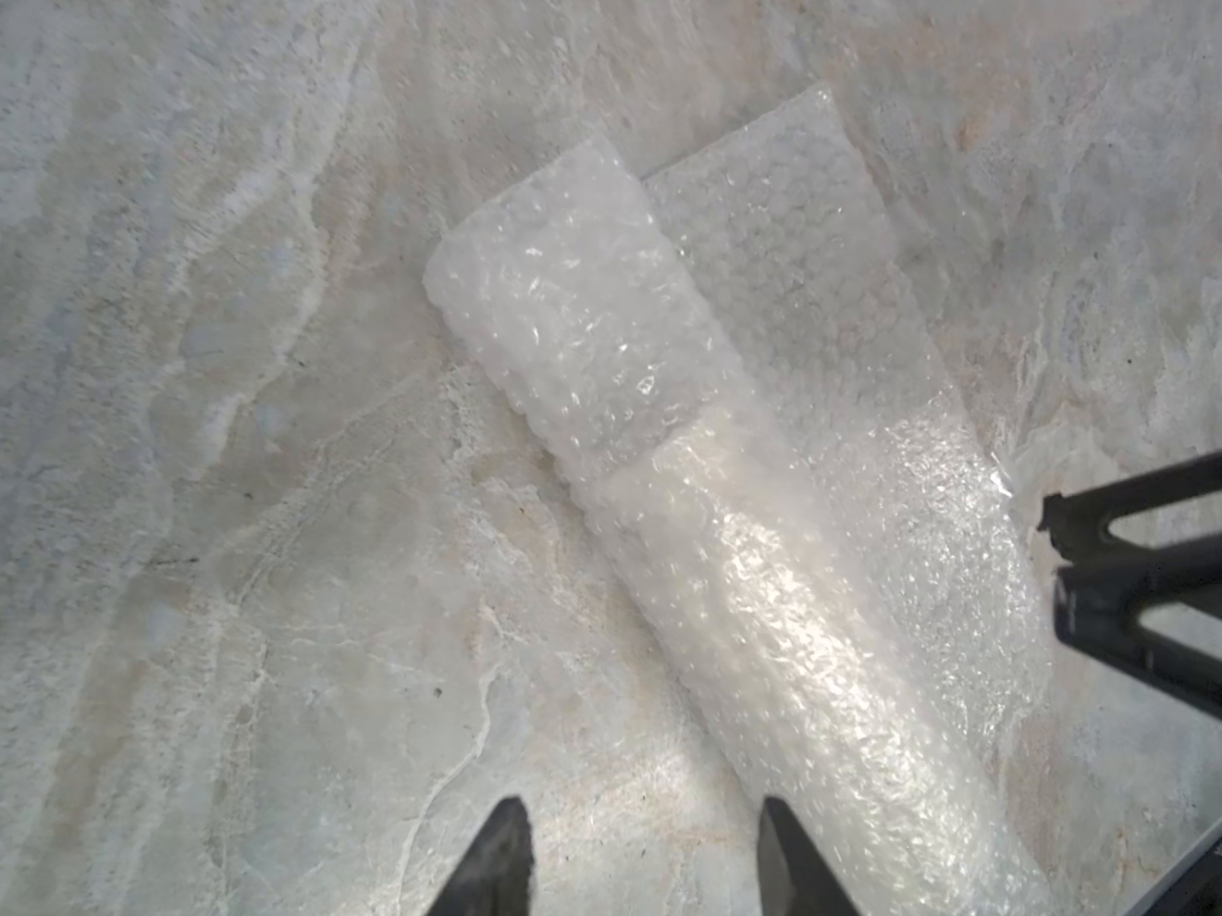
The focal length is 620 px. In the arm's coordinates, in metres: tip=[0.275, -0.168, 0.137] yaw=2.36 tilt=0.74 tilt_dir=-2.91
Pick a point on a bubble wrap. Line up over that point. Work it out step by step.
Bubble wrap: pixel (771, 214)
Going straight down, the gripper lands at: (482, 678)
Gap right in the picture ≈ 0.117 m
Gap up in the picture ≈ 0.177 m
Picture right, in the arm's axes = (cos(yaw), sin(yaw)) = (cos(2.36), sin(2.36)) = (-0.710, 0.704)
Picture up, in the arm's axes = (-sin(yaw), cos(yaw)) = (-0.704, -0.710)
Move = gap right × picture right + gap up × picture up = 0.117 × (-0.710, 0.704) + 0.177 × (-0.704, -0.710) = (-0.208, -0.043) m
Goal = tip + move = (0.275, -0.168) + (-0.208, -0.043) = (0.067, -0.211) m
Length of the move = √((-0.208)² + (-0.043)²) = 0.212 m
Lined up to begin with (within 0.02 m)? 0.212 ≥ 0.02, so no
